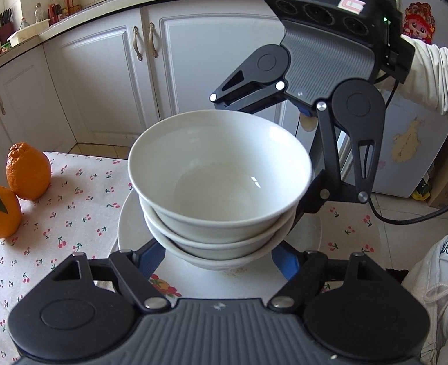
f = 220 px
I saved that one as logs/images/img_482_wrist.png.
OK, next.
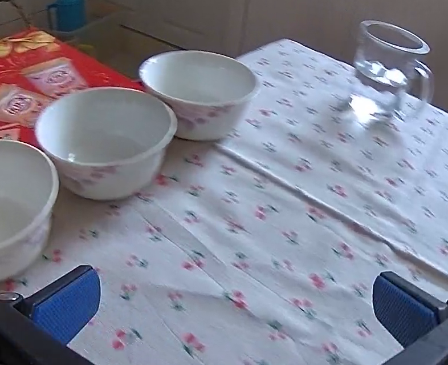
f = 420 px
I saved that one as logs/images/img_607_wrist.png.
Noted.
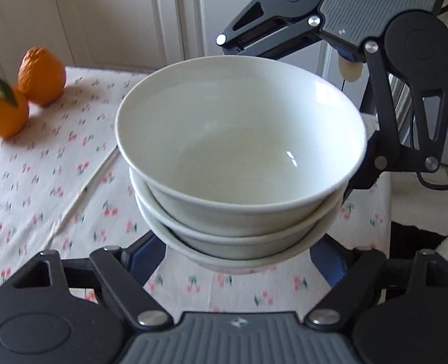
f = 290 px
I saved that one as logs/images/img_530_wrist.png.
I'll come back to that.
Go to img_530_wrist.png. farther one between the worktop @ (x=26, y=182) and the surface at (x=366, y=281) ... the worktop @ (x=26, y=182)
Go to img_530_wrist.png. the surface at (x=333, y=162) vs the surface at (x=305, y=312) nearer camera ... the surface at (x=333, y=162)
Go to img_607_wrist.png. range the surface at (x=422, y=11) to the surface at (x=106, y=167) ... 1.072 m
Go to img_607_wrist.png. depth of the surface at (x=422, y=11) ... 1.018 m
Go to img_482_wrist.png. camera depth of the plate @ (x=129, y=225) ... 0.181 m
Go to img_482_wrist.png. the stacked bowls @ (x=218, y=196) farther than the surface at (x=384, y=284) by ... 0.094 m
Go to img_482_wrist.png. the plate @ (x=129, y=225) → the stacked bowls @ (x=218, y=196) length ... 0.093 m
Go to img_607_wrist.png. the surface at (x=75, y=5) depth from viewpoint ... 1.502 m
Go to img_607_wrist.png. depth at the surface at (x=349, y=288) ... 0.288 m
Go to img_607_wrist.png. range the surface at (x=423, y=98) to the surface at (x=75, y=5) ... 1.478 m
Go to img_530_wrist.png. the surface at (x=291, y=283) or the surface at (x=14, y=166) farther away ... the surface at (x=14, y=166)
